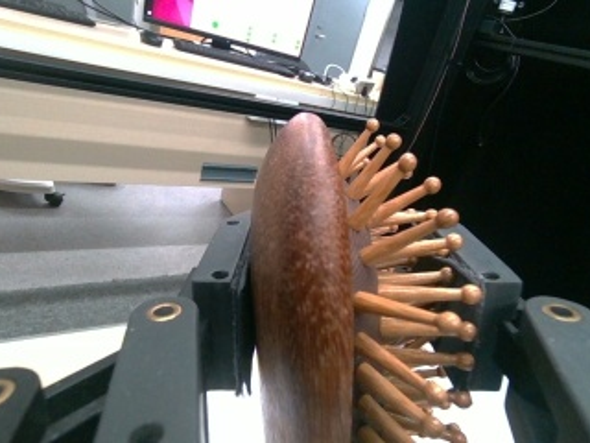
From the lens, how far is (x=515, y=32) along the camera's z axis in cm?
117.3

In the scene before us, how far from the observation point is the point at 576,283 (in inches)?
42.94

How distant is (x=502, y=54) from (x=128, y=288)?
1401mm

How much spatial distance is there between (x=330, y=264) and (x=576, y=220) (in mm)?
1277

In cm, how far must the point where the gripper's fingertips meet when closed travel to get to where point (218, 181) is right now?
138.0

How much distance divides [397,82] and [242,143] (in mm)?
552

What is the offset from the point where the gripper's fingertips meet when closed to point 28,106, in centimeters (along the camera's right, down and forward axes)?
(-71.8, -31.4, 94.6)

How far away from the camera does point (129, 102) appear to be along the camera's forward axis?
116.6cm

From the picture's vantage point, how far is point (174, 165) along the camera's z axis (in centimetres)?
134.3

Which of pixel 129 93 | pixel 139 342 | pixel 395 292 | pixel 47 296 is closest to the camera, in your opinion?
pixel 139 342

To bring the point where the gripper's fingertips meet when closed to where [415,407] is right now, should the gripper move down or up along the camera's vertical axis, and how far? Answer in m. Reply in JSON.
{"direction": "down", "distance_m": 0.028}

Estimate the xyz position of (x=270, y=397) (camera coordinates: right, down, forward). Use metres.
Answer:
(-0.005, 0.033, 0.074)

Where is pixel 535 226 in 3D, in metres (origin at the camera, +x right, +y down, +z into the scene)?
(0.718, 0.014, 1.183)

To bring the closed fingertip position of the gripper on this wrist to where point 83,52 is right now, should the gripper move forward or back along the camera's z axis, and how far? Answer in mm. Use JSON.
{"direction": "forward", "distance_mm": 914}

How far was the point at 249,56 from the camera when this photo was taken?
60.42 inches

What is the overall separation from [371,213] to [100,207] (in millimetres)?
1871

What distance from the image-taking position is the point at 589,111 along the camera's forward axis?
1039 millimetres

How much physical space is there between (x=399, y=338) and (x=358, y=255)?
0.021 metres

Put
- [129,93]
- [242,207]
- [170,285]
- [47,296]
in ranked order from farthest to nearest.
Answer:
[242,207]
[170,285]
[47,296]
[129,93]

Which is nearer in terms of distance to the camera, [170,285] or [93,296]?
[93,296]

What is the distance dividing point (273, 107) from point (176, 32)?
2.200 feet

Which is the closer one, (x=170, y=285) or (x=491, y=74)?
(x=491, y=74)

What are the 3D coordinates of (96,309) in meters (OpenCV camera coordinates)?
(-0.609, 0.269, 1.229)

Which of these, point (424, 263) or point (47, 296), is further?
point (47, 296)

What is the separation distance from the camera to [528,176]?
3.923 ft

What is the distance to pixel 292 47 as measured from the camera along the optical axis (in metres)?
1.643

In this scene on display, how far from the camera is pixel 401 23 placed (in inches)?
46.00
